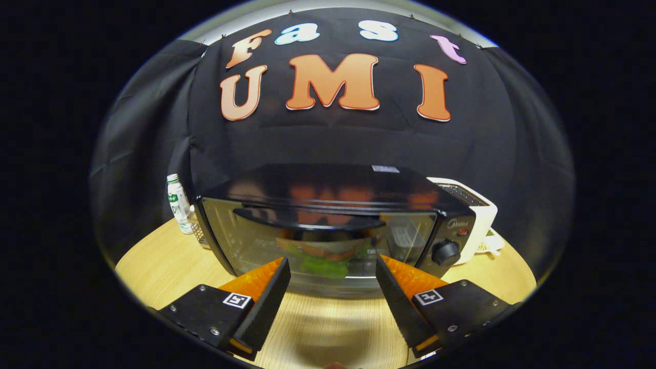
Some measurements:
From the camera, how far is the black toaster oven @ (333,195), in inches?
6.3in
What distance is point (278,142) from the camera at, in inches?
22.9in
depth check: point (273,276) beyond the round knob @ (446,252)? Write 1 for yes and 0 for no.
0
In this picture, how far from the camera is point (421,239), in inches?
5.4in
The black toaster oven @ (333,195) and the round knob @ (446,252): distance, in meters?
0.132m
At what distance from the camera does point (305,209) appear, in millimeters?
133mm
